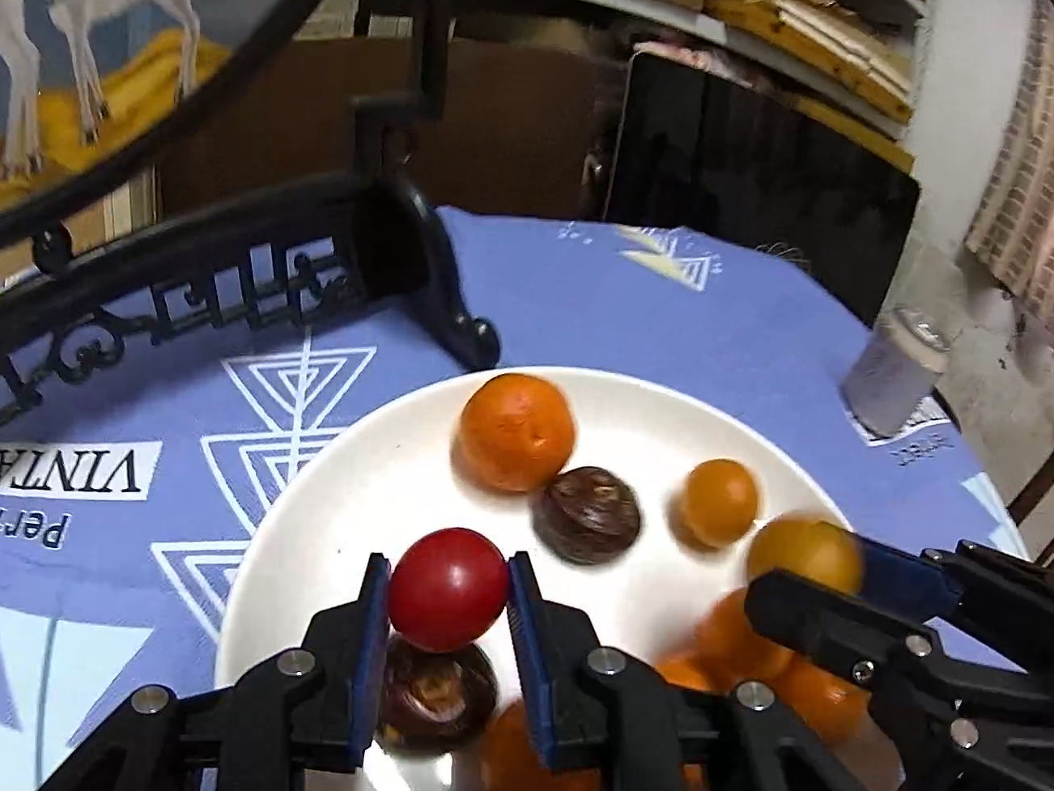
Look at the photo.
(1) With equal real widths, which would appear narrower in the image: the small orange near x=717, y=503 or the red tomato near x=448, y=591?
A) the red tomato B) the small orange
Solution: B
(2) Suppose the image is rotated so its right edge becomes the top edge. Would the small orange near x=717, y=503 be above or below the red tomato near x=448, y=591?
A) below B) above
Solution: B
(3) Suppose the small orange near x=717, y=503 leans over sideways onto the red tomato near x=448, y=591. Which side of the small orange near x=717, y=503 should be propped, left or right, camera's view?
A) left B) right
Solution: A
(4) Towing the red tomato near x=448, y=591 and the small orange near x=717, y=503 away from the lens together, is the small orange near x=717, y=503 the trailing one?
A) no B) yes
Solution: A
